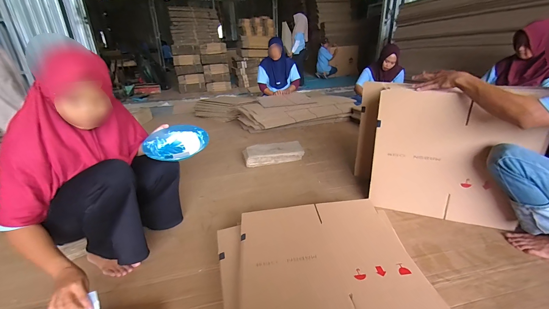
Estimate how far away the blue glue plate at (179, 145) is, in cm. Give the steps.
Endpoints: (142, 151), (208, 133)
Real span ≈ 24.1 cm
Span in pixels = √((208 − 142)² + (151 − 133)²) = 68 px
Focal length ≈ 250 px
Distance = focal length × real span ÷ span in pixels = 250 × 24.1 ÷ 68 = 88.6 cm
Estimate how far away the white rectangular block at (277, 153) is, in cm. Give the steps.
Endpoints: (243, 157), (303, 149)
Real span ≈ 39.3 cm
Span in pixels = √((303 − 243)² + (157 − 149)²) = 61 px
Distance = focal length × real span ÷ span in pixels = 250 × 39.3 ÷ 61 = 161.1 cm
